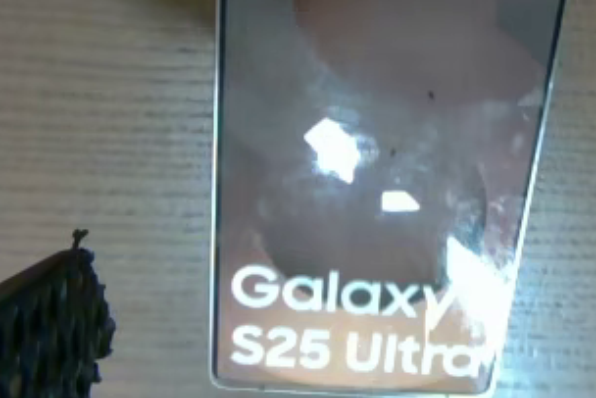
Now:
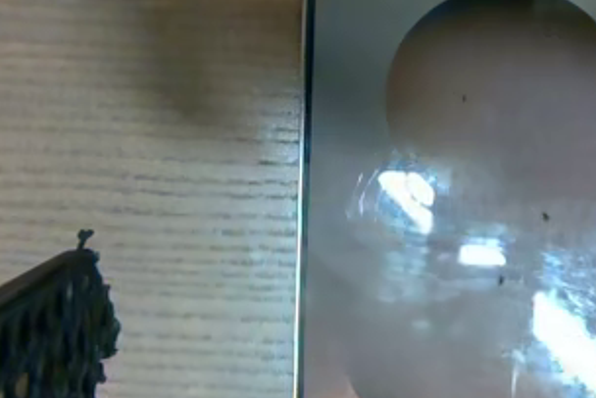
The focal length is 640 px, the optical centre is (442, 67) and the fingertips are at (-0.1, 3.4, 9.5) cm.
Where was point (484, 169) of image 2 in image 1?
[381, 55]
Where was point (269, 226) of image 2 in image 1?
[188, 108]
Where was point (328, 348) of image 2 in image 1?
[241, 211]
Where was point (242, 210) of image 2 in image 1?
[163, 94]
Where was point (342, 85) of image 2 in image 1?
out of view
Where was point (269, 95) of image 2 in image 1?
out of view
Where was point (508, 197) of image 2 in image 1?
[401, 80]
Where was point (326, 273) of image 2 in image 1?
[240, 147]
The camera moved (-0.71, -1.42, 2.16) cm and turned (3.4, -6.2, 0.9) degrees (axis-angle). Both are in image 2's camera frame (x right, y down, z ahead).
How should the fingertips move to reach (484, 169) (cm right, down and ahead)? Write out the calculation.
Same point in image 1: (381, 55)
Lens distortion: small
With the camera's turn undone = (381, 55) rotated by (-3.4, 6.2, -0.9) degrees = (451, 93)
Disparity in y = 93 - 169 = -76 px
Pixels from centre = 93 - 67 = 26 px
Depth = (focal length · move down - pixels from centre · move ahead) / disparity = (640 · (-1.42) - 26 · 2.16) / (-76) = (-908.8 - 56.16) / (-76) = -964.96 / (-76) = 12.7 cm
Right of the camera = (x - centre x) · depth / focal length = (484 - 442) · 12.7 / 640 = 0.8 cm
Down from the camera = (y - centre y) · depth / focal length = (169 - 67) · 12.7 / 640 = 2.0 cm
Offset = (right, down, depth) - fingertips = (0.8, 2.0, 12.7) - (-0.1, 3.4, 9.5) = (0.9, -1.4, 3.2) cm
Between the fingers? no
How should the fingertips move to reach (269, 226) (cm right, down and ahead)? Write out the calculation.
Same point in image 1: (188, 108)
Lens distortion: small
With the camera's turn undone = (188, 108) rotated by (-3.4, 6.2, -0.9) degrees = (265, 148)
Disparity in y = 148 - 226 = -78 px
Pixels from centre = 148 - 67 = 81 px
Depth = (focal length · move down - pixels from centre · move ahead) / disparity = (640 · (-1.42) - 81 · 2.16) / (-78) = (-908.8 - 174.96) / (-78) = -1083.76 / (-78) = 13.9 cm
Right of the camera = (x - centre x) · depth / focal length = (269 - 442) · 13.9 / 640 = -3.8 cm
Down from the camera = (y - centre y) · depth / focal length = (226 - 67) · 13.9 / 640 = 3.5 cm
Offset = (right, down, depth) - fingertips = (-3.8, 3.5, 13.9) - (-0.1, 3.4, 9.5) = (-3.7, 0.1, 4.4) cm
Between the fingers? no
